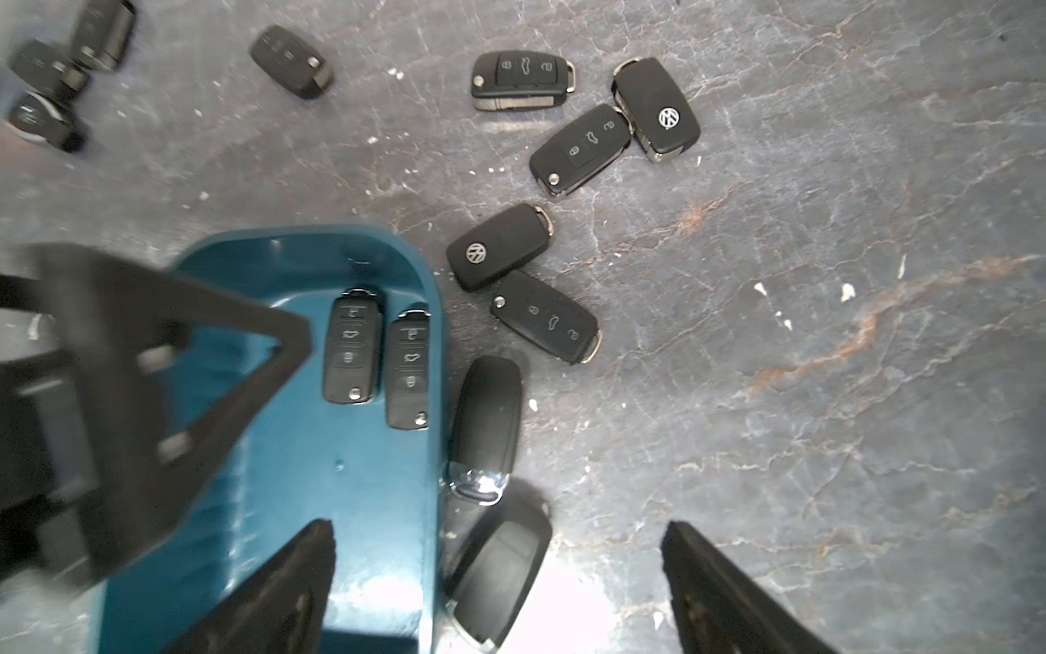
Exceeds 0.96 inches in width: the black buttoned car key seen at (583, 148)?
Yep.
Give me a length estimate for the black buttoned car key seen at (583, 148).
Roughly 2.6 inches.
